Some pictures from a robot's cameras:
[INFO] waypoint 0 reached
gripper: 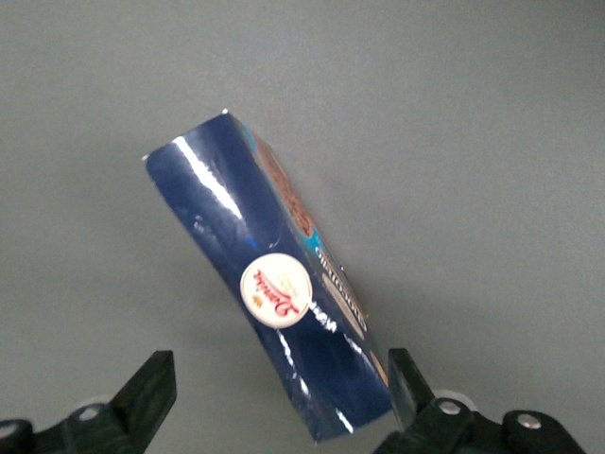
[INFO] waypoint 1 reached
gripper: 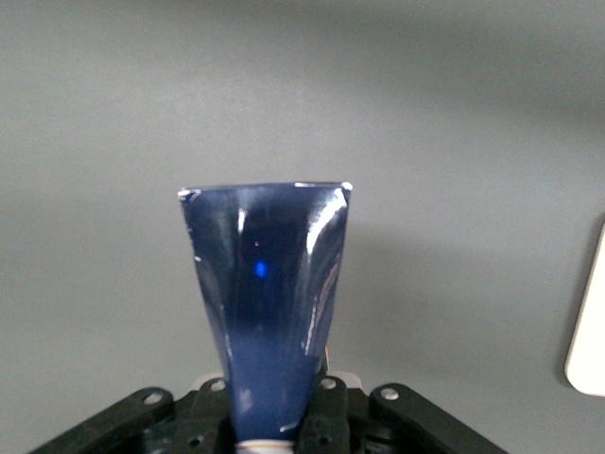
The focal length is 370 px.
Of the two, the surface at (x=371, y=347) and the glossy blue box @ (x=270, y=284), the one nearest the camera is the glossy blue box @ (x=270, y=284).
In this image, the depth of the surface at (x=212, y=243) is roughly nine centimetres.
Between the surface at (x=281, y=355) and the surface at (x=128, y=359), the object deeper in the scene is the surface at (x=128, y=359).
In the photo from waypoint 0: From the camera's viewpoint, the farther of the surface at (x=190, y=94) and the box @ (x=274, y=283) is the surface at (x=190, y=94).
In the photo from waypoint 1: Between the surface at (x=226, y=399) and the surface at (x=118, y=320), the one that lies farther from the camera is the surface at (x=118, y=320).
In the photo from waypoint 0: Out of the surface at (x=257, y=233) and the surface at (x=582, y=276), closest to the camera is the surface at (x=257, y=233).
